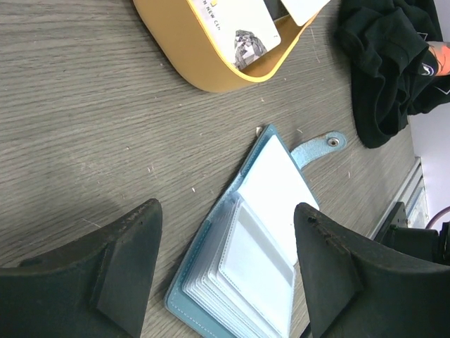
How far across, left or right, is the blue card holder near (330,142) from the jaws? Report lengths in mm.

right: 89

